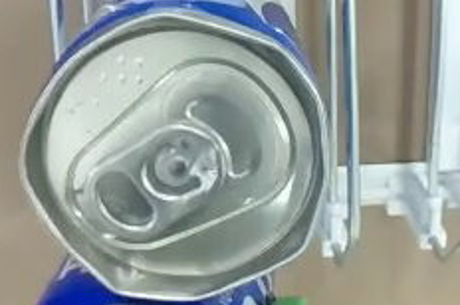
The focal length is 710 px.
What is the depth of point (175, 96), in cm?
11.4
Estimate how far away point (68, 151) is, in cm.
11.6
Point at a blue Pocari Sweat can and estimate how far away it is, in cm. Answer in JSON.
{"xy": [173, 145], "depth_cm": 11.6}
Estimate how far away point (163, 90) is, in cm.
11.4
